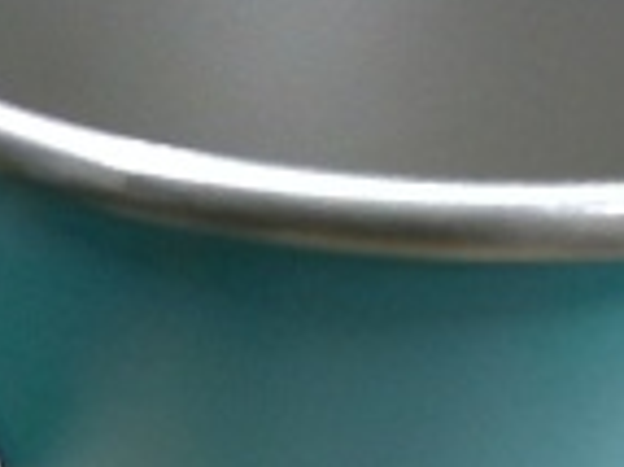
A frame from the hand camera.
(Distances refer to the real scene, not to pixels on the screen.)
the spot at [89, 54] ↔ the spot at [298, 460] distance:
6 centimeters
measured depth of the spot at [333, 76]:
12 centimeters
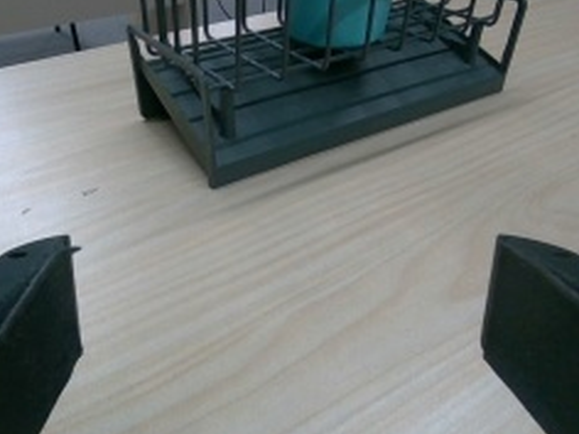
the spot at [496, 383] ↔ the spot at [111, 302] distance:
15 centimeters
measured depth of the spot at [133, 219]:
25 centimeters
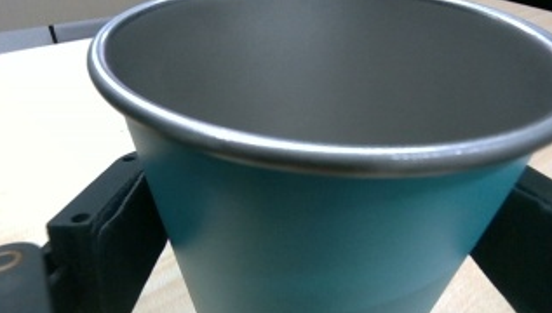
the spot at [96, 129] ↔ the spot at [131, 213] distance:
22 centimeters
measured depth of the spot at [131, 213]:
8 centimeters
